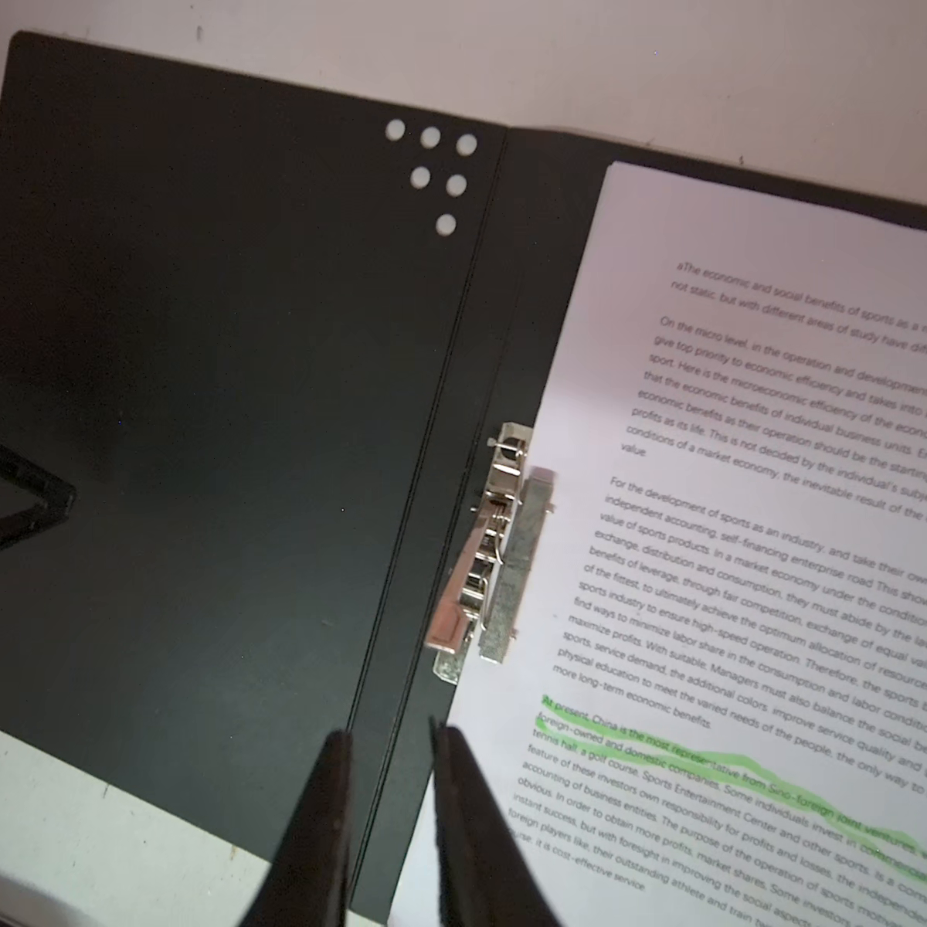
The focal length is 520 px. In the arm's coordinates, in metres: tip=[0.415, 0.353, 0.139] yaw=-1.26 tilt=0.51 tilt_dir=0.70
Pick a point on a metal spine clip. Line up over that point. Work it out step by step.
Metal spine clip: pixel (491, 562)
Spot straight below the gripper: (444, 591)
Error right in the image ≈ 0.019 m
Error up in the image ≈ 0.012 m
Image right, in the arm's axes = (cos(yaw), sin(yaw)) = (cos(-1.26), sin(-1.26)) = (0.306, -0.952)
Image up, in the arm's axes = (-sin(yaw), cos(yaw)) = (0.952, 0.306)
Move = error right · image right + error up · image up = 0.019 · (0.306, -0.952) + 0.012 · (0.952, 0.306) = (0.017, -0.014) m
New position = tip + move = (0.415, 0.353) + (0.017, -0.014) = (0.432, 0.339) m
Distance to move = √(0.017² + (-0.014)²) = 0.022 m
Already lined up (within 0.02 m)? 0.022 ≥ 0.02, so no
